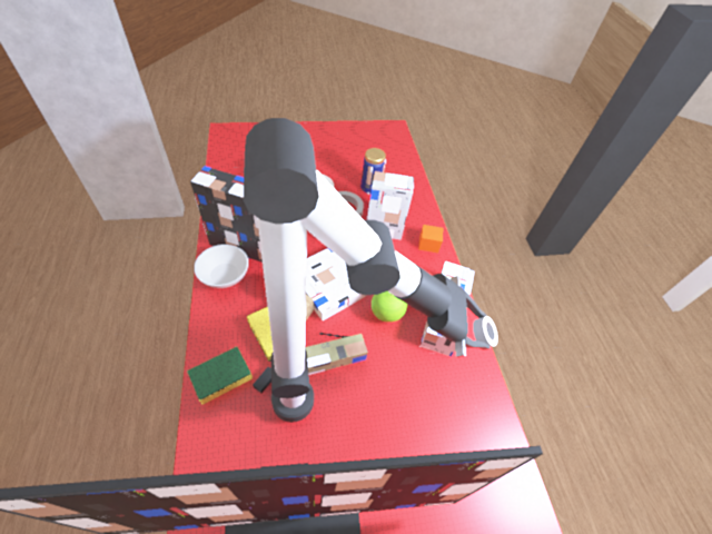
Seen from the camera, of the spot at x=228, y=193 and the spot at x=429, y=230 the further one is the spot at x=429, y=230.
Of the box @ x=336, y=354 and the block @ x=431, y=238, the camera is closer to the box.
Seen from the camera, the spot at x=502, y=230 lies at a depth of 246cm.
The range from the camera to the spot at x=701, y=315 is 220cm.
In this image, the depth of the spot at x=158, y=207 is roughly 225cm.
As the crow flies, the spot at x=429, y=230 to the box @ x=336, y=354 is 42cm.
